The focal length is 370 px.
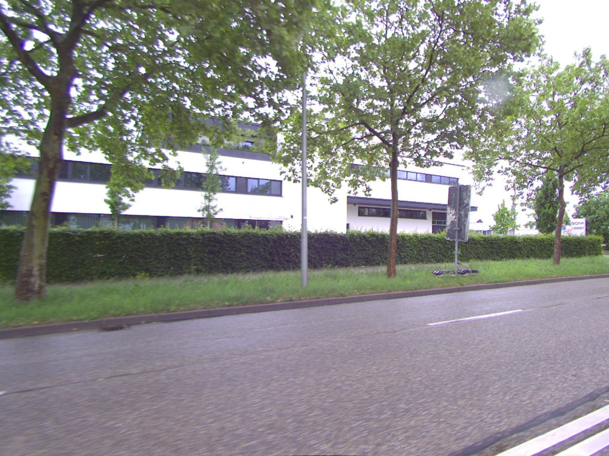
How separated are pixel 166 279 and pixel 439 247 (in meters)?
15.0

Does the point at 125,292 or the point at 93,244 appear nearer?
the point at 125,292

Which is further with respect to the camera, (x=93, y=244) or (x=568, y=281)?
(x=568, y=281)

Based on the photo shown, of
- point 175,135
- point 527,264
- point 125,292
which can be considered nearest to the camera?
point 125,292

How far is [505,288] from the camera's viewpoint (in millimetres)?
11622

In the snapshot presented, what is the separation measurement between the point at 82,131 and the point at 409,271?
41.0 ft

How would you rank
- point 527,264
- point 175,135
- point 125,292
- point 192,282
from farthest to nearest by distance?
point 527,264
point 175,135
point 192,282
point 125,292

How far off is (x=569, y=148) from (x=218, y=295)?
707 inches

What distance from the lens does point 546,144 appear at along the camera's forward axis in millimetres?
17500

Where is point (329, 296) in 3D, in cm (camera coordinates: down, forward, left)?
(172, 972, -65)

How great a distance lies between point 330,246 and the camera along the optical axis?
17149 mm

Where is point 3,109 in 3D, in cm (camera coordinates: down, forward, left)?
(-312, 1079, 820)

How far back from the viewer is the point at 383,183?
37461 millimetres

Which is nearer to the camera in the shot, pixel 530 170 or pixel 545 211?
pixel 530 170

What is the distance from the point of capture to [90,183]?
85.5 feet

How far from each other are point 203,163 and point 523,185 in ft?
73.7

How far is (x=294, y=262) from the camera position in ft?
53.1

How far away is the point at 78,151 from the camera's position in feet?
45.8

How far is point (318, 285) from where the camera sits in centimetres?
1032

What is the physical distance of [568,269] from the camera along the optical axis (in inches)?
637

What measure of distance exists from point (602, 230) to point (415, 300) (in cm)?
3885

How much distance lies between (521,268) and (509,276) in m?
1.91

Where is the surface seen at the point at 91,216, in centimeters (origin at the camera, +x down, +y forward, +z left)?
(-75, 2623, 1431)
